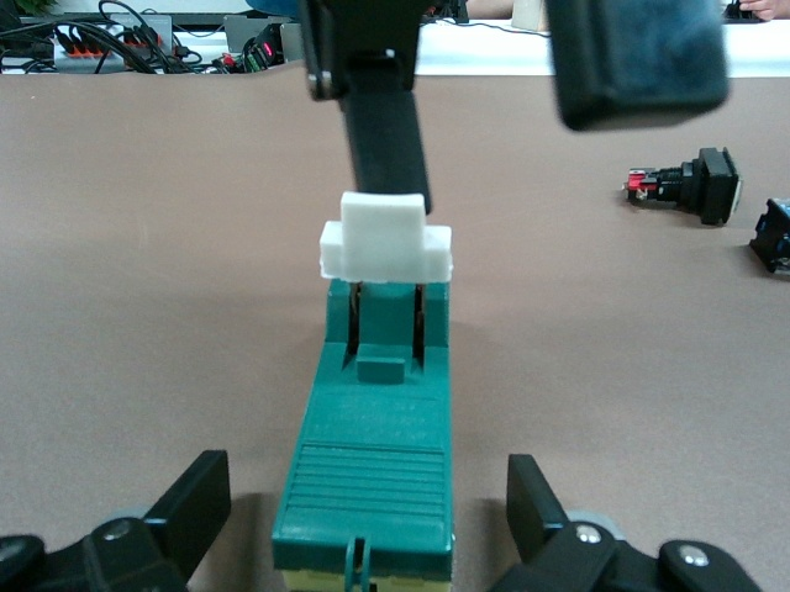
how far sideways is the load switch at (x=370, y=421) from the tool tip
Answer:
0.002 m right
In its own camera frame, must the tool tip rise or drop to point straight at the load switch at (x=370, y=421)?
Answer:
Up
